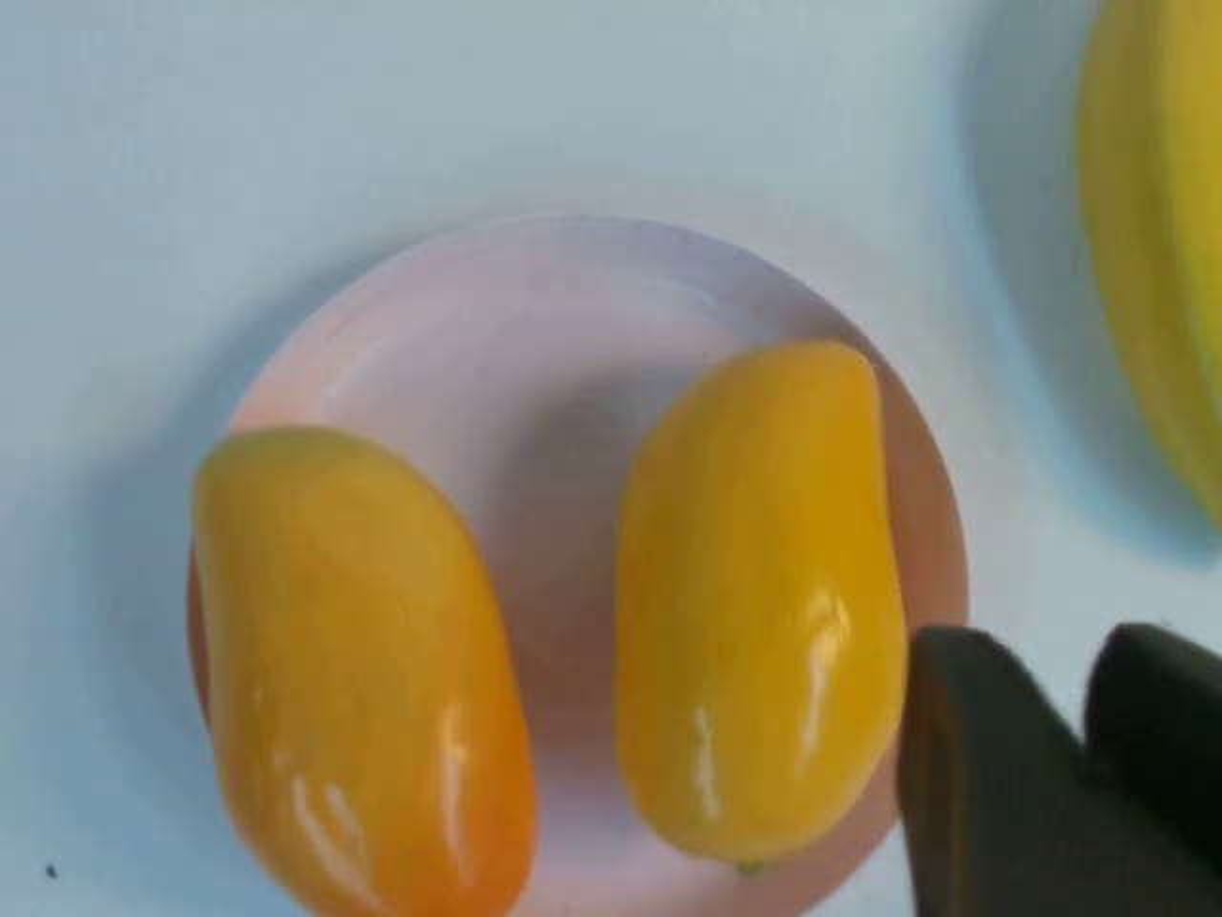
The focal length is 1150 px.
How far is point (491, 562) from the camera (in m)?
0.295
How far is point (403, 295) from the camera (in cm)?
29.5
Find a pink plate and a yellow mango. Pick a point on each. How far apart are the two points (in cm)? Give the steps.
Pink plate: at (510, 352), depth ≈ 30.2 cm
Yellow mango: at (760, 639), depth ≈ 23.0 cm
Difference in the image plane ≈ 8.5 cm
Depth difference = 30.2 - 23.0 = 7.2 cm
Total distance = sqrt(difference in the image plane^2 + depth difference^2) = sqrt(8.5^2 + 7.2^2) = 11.1 cm
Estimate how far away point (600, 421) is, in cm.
30.0
